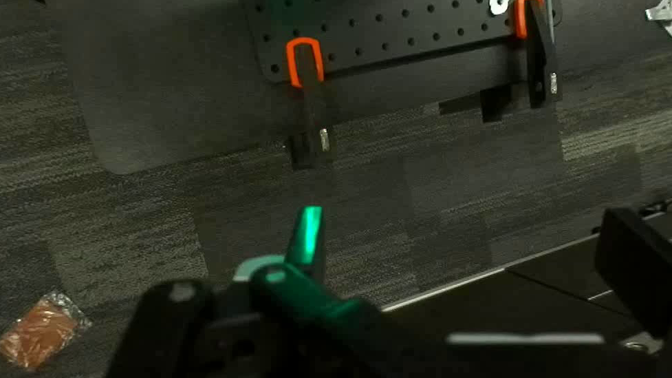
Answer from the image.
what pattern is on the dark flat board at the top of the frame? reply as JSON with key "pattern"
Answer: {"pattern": "rows of small round holes"}
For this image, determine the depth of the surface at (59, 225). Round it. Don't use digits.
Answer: One hundred twenty-two centimetres
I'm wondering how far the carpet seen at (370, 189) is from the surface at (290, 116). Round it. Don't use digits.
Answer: Ninety-three centimetres
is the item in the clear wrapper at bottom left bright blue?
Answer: no, it's orange-brown
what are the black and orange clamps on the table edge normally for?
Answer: holding things firmly in place
